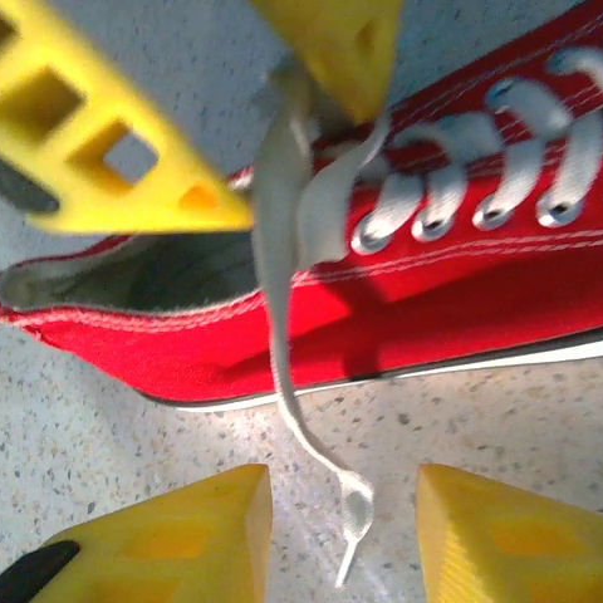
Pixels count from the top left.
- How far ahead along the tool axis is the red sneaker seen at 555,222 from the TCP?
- 1.7 inches
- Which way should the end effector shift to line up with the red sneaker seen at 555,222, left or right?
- right
